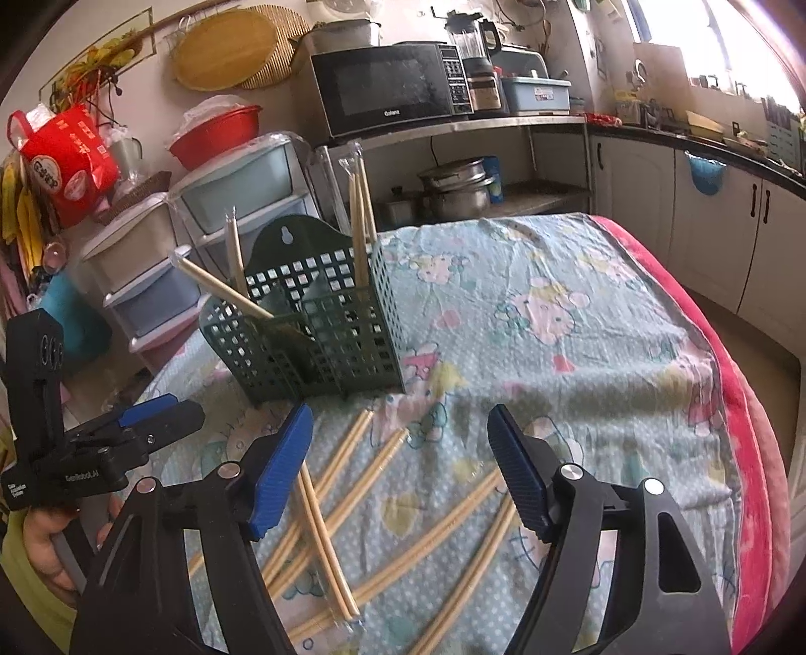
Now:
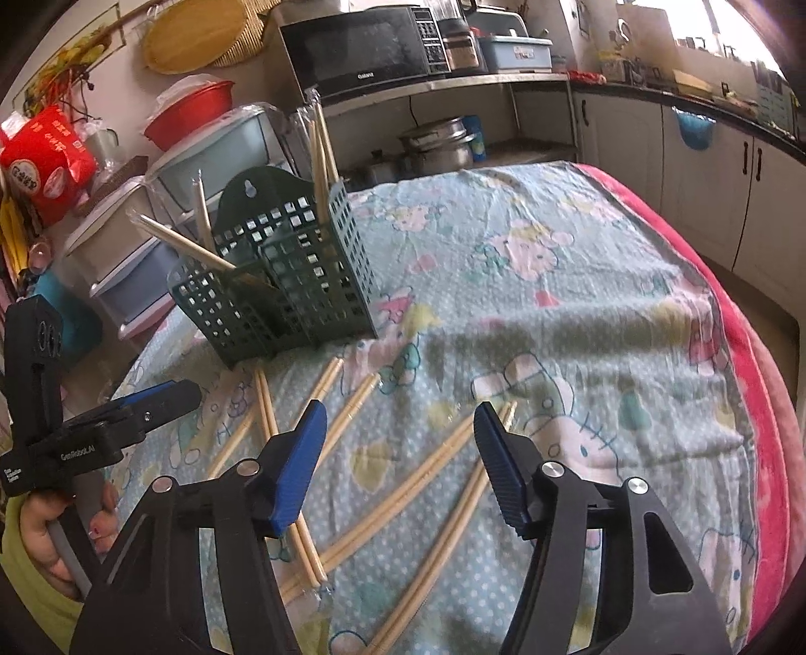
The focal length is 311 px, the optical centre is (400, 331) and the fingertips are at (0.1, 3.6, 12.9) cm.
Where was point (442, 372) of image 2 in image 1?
[467, 431]
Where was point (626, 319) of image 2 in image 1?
[634, 385]
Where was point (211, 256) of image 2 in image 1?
[247, 303]
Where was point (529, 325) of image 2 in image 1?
[547, 391]
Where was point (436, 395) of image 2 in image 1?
[461, 453]
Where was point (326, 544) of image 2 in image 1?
[357, 582]
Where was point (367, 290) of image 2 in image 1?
[398, 347]
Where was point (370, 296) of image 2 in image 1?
[400, 353]
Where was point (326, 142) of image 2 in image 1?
[367, 198]
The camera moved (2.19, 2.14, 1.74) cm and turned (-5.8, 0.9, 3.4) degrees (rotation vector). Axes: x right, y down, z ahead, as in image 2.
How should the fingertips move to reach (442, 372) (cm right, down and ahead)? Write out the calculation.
Match in image 1: (467, 431)
Lens distortion: too large to triangulate
Depth ≈ 21.2 cm
Right of the camera = (x - centre x) · depth / focal length = (442 - 400) · 21.2 / 311 = 2.9 cm
Down from the camera = (y - centre y) · depth / focal length = (372 - 331) · 21.2 / 311 = 2.8 cm
From the fingertips = (right, down, depth) - fingertips = (2.9, 2.8, 21.2) - (0.1, 3.6, 12.9) = (2.8, -0.8, 8.3) cm
Between the fingers? no
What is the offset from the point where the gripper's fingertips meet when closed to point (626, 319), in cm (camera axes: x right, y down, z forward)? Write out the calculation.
Match in image 1: (634, 385)
Lens distortion: too large to triangulate
Depth ≈ 18.2 cm
Right of the camera ≈ 16.5 cm
Down from the camera ≈ -0.9 cm
From the fingertips = (right, down, depth) - fingertips = (16.5, -0.9, 18.2) - (0.1, 3.6, 12.9) = (16.4, -4.5, 5.3) cm
Between the fingers? no
